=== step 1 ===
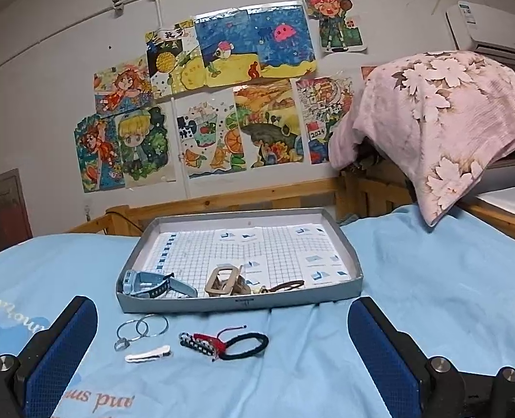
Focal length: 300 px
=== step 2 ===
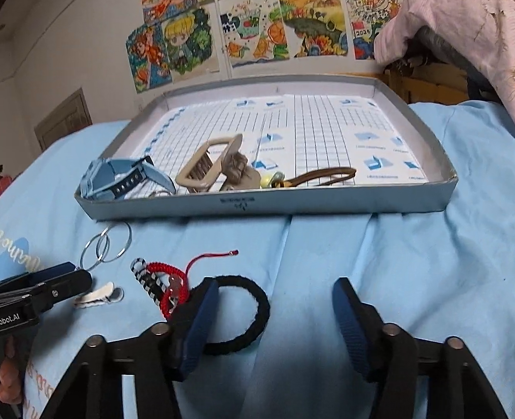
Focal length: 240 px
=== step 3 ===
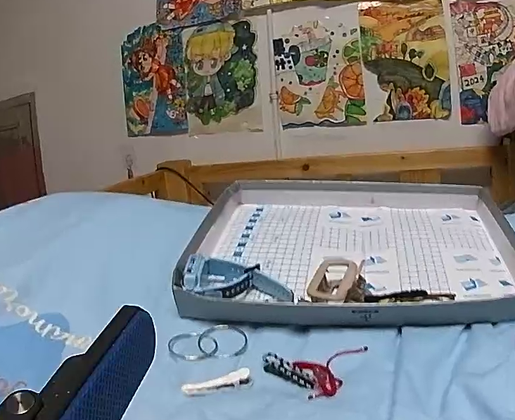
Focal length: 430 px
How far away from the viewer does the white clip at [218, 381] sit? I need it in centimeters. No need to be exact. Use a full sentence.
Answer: The z-distance from the camera to the white clip at [218, 381] is 33 cm.
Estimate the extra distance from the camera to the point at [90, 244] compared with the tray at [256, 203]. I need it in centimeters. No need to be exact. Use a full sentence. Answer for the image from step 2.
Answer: The difference in camera distance, the point at [90, 244] minus the tray at [256, 203], is 3 cm.
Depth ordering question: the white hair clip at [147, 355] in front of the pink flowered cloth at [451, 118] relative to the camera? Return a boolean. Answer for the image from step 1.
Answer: true
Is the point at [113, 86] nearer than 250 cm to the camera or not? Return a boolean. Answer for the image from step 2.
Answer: true
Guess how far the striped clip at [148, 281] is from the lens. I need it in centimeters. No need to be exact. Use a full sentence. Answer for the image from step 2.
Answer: The scene depth at the striped clip at [148, 281] is 14 cm.
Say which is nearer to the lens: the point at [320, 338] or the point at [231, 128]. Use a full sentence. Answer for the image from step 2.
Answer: Checking the point at [320, 338] against the point at [231, 128], the one with less depth is the point at [320, 338].
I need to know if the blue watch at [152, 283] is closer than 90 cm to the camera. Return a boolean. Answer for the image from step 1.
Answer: true
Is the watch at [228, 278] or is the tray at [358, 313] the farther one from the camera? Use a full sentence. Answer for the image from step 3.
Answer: Comparing the watch at [228, 278] with the tray at [358, 313], the object at greater depth is the watch.
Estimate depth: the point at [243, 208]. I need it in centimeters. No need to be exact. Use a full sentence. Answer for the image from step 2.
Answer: Seen from the camera, the point at [243, 208] lies at a depth of 17 cm.
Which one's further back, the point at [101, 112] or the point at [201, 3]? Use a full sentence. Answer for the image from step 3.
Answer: Depth comparison of the point at [101, 112] and the point at [201, 3]: the farther is the point at [101, 112].
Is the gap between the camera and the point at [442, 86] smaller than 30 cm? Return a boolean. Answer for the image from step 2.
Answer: false
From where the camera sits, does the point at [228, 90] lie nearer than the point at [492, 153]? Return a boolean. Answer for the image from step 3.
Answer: false
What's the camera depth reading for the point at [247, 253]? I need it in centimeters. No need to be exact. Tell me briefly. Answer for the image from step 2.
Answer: The point at [247, 253] is at a depth of 15 cm.
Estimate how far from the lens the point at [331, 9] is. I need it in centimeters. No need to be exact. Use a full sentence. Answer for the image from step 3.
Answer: The photo places the point at [331, 9] at a depth of 119 cm.
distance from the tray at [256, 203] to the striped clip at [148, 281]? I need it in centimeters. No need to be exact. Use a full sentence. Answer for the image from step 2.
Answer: The striped clip at [148, 281] lies at a distance from the tray at [256, 203] of about 9 cm.
